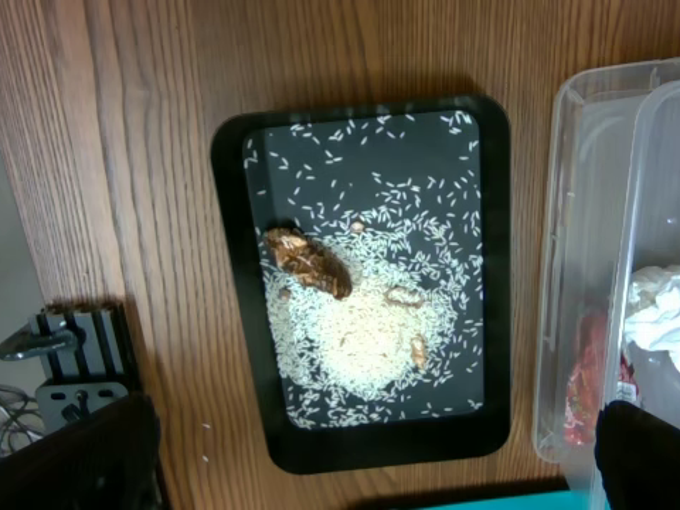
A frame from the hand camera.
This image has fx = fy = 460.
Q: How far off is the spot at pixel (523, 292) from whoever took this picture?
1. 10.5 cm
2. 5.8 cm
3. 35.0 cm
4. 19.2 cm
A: 3.
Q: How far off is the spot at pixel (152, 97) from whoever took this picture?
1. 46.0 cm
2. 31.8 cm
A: 2.
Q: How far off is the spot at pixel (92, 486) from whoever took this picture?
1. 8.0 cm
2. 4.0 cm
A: 1.
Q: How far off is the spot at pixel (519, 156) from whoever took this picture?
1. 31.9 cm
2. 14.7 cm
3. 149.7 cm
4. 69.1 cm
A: 1.
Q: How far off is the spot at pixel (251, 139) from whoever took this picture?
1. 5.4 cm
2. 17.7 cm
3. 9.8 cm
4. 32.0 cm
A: 4.
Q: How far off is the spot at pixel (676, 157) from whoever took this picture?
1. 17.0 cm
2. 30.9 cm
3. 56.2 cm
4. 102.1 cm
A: 2.
